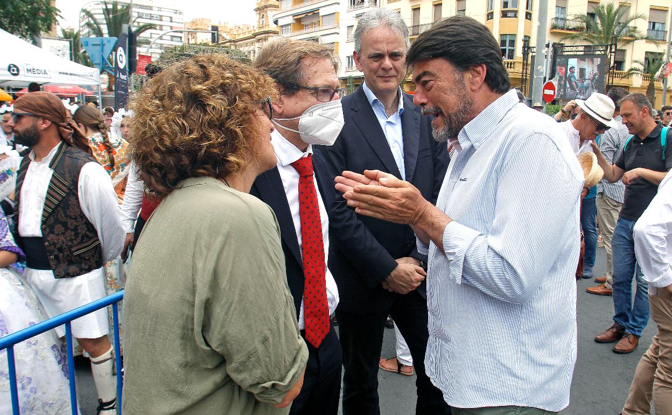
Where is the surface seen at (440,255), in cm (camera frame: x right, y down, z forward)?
(41, 19, 180)

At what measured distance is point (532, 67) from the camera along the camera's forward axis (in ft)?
44.7

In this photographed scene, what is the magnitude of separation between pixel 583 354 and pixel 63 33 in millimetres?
51623

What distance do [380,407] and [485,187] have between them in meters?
2.40

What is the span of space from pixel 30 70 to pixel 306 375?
30.6 ft

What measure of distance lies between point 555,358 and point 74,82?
1192cm

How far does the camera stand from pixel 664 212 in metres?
2.52

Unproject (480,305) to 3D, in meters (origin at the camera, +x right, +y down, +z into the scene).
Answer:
(0.52, 0.35, 1.64)

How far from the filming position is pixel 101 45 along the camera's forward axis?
1186cm

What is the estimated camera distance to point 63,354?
2939 millimetres

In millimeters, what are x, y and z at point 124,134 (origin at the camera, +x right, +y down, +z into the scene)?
(-2547, -879, 5555)

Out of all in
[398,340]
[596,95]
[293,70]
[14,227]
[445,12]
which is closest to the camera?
[293,70]

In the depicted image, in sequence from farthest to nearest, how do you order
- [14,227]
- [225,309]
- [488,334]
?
[14,227] > [488,334] > [225,309]

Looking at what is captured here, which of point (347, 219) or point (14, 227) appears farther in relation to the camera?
point (14, 227)

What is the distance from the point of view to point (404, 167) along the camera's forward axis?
9.23 feet

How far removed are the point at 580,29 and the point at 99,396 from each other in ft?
151

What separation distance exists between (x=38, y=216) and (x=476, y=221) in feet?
9.15

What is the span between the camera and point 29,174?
3070 mm

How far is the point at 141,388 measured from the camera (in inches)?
49.2

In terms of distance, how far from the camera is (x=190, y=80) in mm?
1302

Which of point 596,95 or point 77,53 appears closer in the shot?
point 596,95

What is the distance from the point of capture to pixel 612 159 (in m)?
6.20

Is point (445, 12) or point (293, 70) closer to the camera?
point (293, 70)
